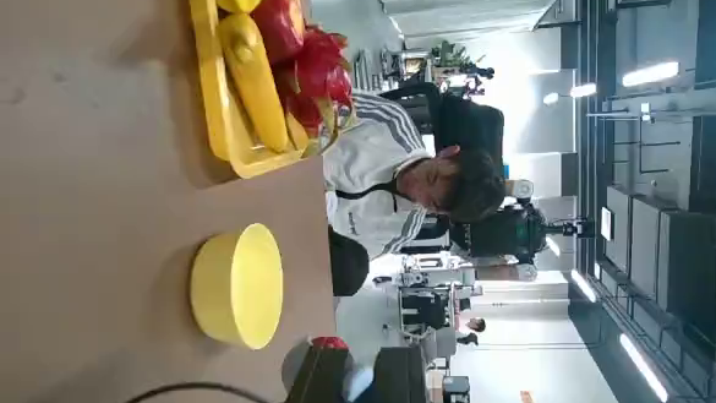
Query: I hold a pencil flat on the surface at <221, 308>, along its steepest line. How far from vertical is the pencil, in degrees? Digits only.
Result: 15
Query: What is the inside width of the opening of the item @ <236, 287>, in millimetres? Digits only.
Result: 112
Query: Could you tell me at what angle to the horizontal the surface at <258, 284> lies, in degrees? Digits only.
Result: 65
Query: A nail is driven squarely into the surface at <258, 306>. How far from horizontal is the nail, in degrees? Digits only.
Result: 24
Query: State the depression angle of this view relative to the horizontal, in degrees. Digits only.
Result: 12
